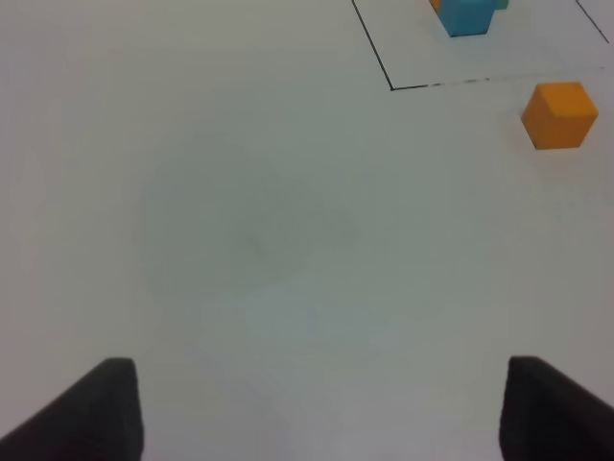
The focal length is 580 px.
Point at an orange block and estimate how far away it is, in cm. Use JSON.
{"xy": [559, 115], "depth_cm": 47.2}
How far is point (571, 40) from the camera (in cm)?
59.6
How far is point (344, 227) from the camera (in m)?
0.436
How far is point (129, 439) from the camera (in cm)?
11.9
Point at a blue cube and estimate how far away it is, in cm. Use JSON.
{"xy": [463, 16], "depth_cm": 57.2}
